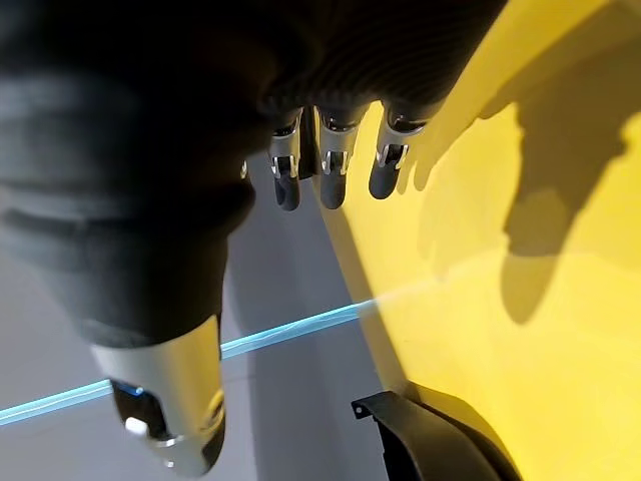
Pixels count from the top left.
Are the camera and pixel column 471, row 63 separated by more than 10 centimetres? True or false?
true

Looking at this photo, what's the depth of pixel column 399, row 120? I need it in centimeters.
11.0

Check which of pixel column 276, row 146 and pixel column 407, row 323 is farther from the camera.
pixel column 407, row 323

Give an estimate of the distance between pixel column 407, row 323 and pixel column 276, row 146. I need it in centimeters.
22.4

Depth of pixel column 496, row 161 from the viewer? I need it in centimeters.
16.1

